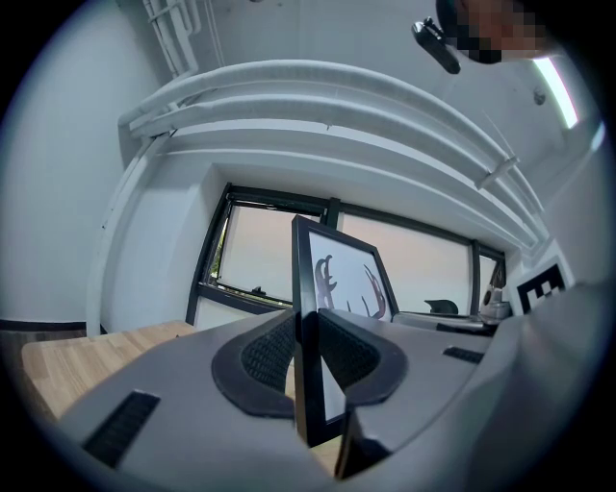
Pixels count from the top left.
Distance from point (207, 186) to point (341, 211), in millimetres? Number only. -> 1037
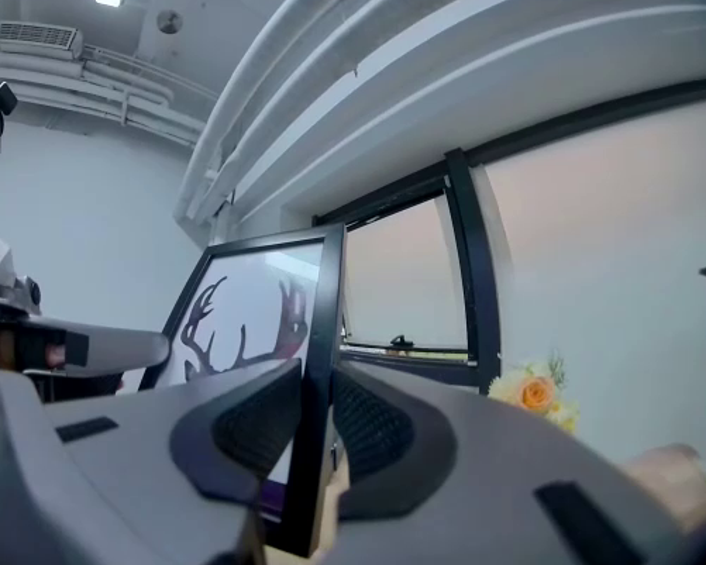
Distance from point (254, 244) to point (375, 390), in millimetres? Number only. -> 143
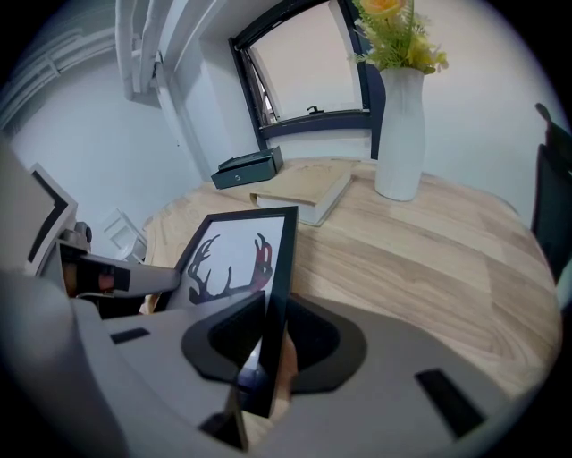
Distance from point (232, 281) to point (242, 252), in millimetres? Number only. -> 32
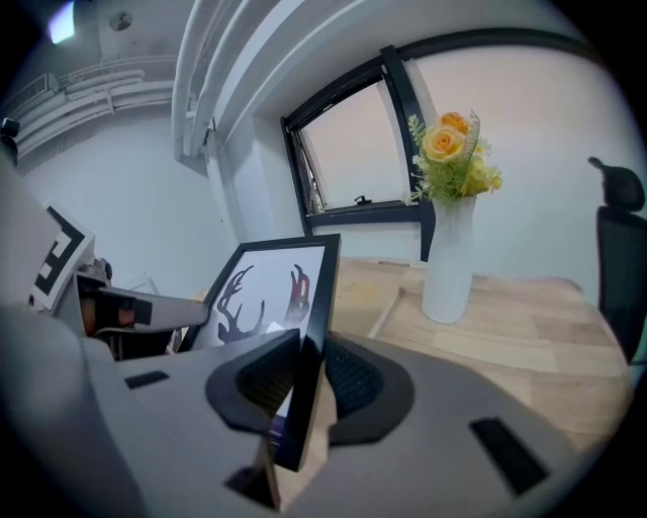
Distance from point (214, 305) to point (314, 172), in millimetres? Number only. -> 1301
